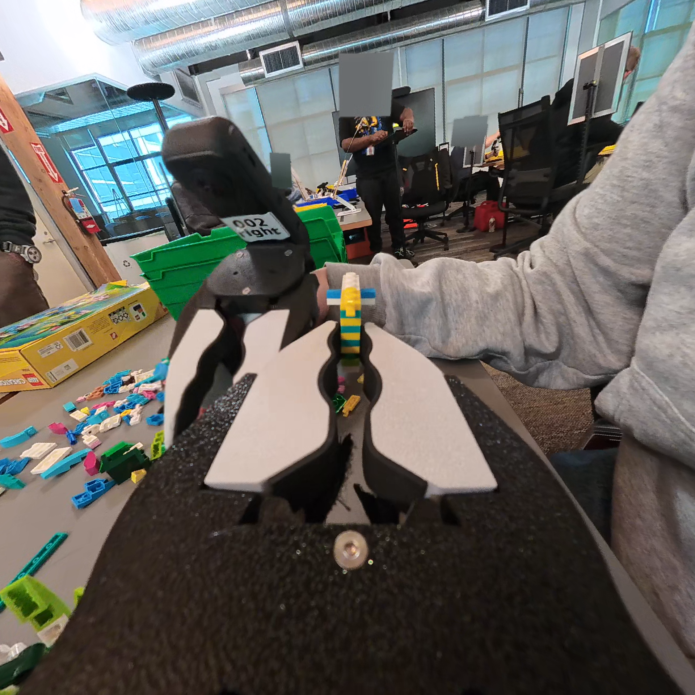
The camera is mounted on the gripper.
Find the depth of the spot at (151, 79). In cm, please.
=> Estimated at 410.4cm.
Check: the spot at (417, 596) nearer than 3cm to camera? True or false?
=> false
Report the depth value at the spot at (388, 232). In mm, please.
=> Close to 3869mm.
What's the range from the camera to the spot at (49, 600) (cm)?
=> Around 12.0cm.
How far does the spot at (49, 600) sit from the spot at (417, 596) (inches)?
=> The distance is about 6.6in.
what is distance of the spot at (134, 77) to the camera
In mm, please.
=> Depth: 3819mm.
